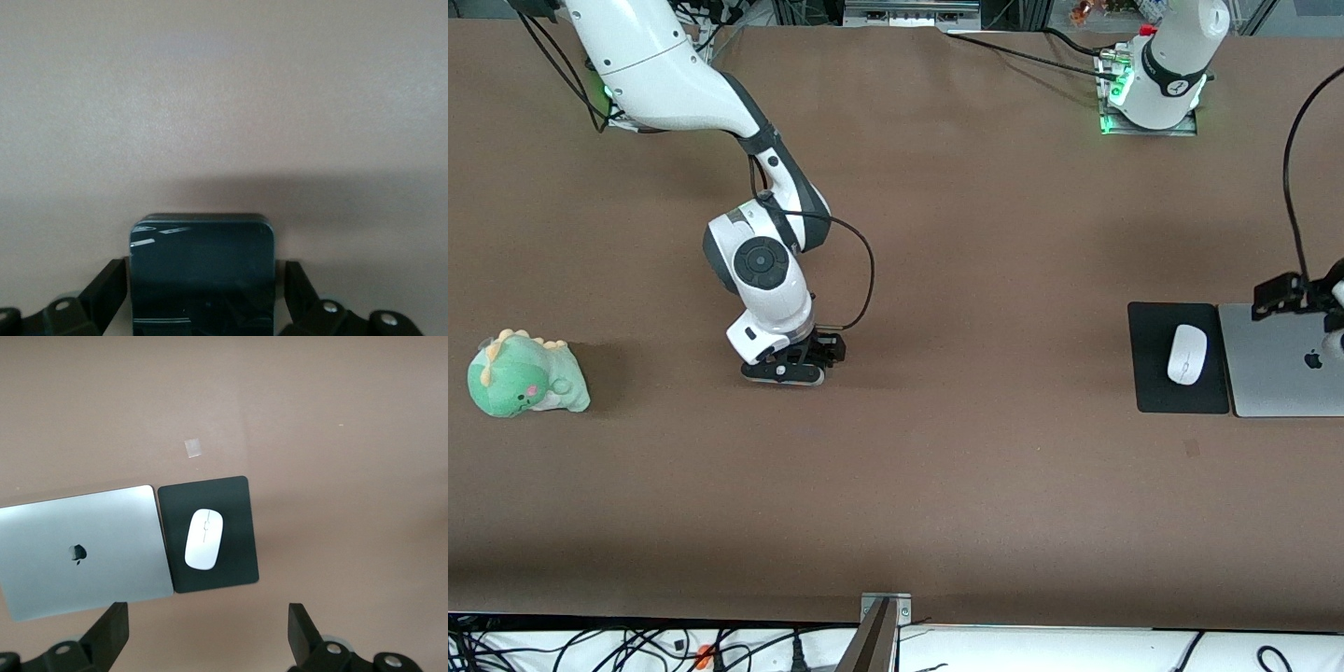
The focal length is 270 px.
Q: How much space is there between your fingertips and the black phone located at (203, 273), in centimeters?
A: roughly 3.1 cm
